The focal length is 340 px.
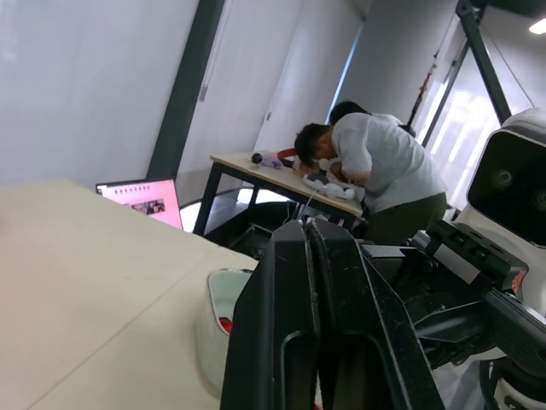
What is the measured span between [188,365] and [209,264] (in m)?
0.25

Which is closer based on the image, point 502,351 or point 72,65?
point 502,351

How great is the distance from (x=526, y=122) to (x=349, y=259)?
0.12 metres

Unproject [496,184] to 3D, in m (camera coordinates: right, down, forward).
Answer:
(0.093, -0.008, 0.138)

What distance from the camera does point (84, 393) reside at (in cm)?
29.3

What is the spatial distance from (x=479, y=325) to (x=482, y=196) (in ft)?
0.18

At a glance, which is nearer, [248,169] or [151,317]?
[151,317]

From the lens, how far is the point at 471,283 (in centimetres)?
13.2

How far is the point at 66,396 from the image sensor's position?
0.937 feet

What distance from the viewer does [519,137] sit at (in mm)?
131

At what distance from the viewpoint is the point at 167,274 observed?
515 millimetres

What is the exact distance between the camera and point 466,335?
4.58 inches

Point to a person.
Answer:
[376, 172]

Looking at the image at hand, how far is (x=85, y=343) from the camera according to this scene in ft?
1.13

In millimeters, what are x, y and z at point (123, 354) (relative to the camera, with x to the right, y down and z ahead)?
(-157, 158, 347)

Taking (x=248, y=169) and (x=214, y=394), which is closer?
(x=214, y=394)

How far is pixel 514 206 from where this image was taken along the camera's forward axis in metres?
0.13

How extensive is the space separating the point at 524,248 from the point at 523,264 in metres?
0.01
